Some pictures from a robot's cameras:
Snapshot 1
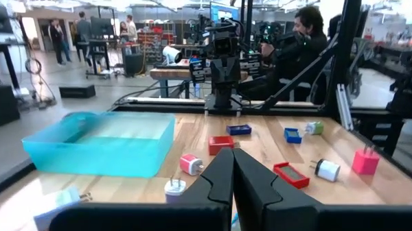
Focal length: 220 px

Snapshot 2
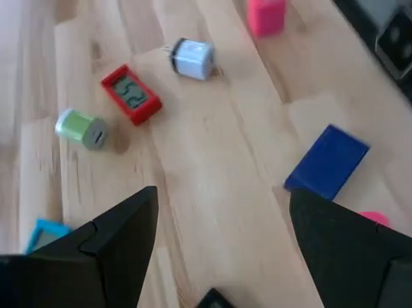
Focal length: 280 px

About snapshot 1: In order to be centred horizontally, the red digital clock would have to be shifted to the left.
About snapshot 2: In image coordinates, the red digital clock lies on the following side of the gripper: left.
